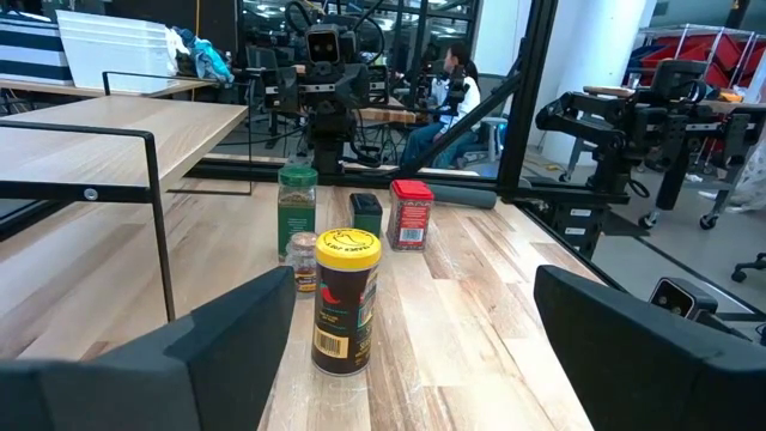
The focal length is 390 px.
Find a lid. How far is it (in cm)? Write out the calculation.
Pixel: (347, 246)
Edges: (316, 249), (380, 249)
Size in the image = 380 − 316 = 64 px
Real size ≈ 4.6 cm
Depth = focal length × real size / size in the image = 390 × 4.6 / 64 = 28.0 cm
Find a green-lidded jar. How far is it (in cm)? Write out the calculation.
Pixel: (296, 201)
Edges: (278, 213), (315, 213)
Size in the image = 315 − 278 = 37 px
Real size ≈ 4.2 cm
Depth = focal length × real size / size in the image = 390 × 4.2 / 37 = 44.3 cm
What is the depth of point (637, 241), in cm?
280.5
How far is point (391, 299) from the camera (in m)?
0.418
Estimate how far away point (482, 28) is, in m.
3.928
